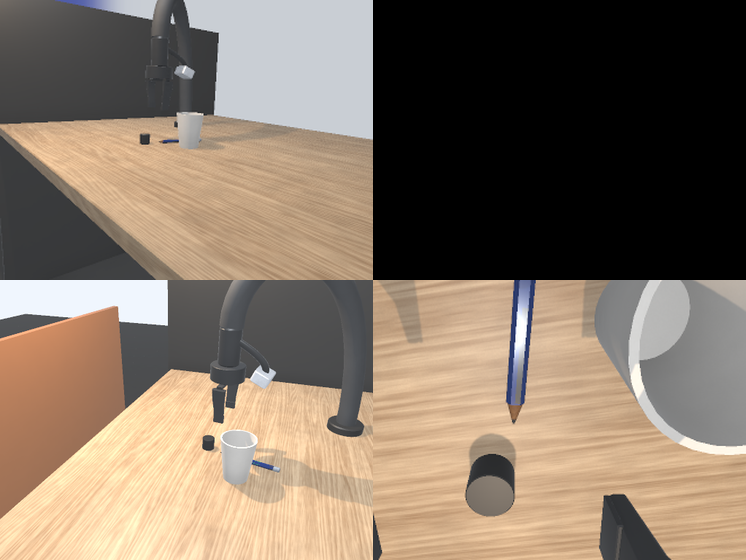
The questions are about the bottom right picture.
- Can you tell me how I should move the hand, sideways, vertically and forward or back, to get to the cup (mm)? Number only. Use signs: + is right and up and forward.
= (104, 59, 65)
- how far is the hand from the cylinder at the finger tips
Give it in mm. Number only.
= 78
